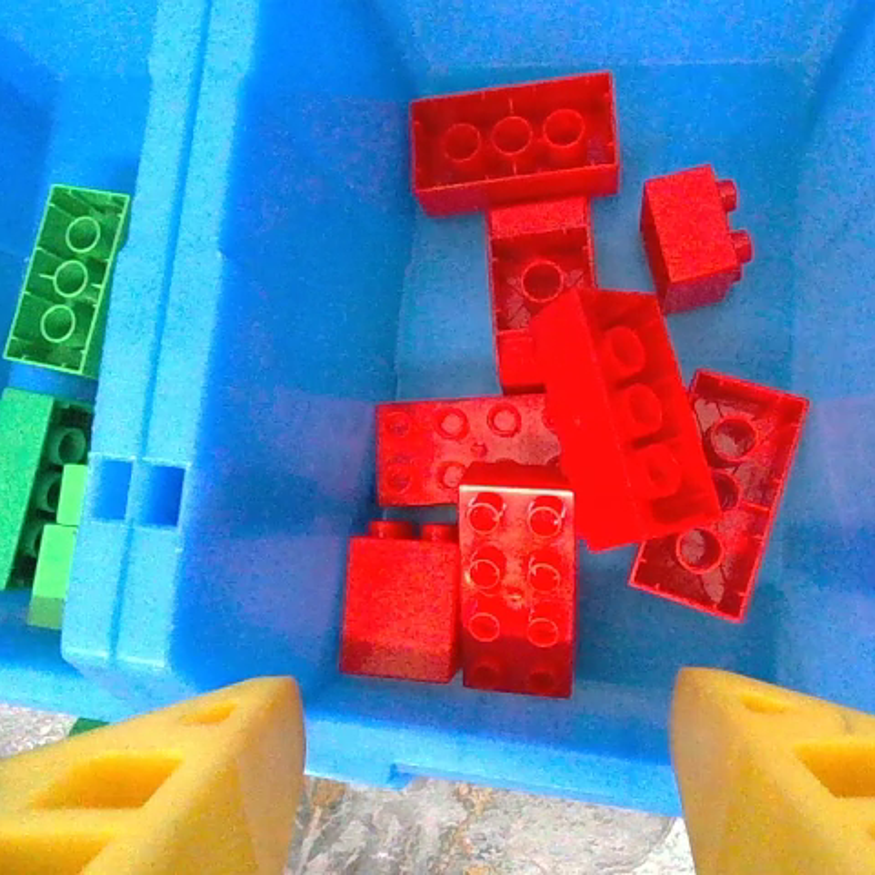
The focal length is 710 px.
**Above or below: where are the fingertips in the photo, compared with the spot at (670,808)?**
above

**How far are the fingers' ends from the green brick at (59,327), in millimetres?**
224 millimetres

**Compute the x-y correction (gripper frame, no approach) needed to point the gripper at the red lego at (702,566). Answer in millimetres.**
right 60 millimetres / down 43 millimetres

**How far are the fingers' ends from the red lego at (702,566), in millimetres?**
118 millimetres

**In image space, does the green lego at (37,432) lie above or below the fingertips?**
above

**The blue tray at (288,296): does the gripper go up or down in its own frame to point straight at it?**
up

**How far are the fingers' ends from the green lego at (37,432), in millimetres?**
198 millimetres

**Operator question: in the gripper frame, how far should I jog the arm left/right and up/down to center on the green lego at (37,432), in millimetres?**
left 142 millimetres / down 23 millimetres

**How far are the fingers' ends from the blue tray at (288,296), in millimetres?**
106 millimetres

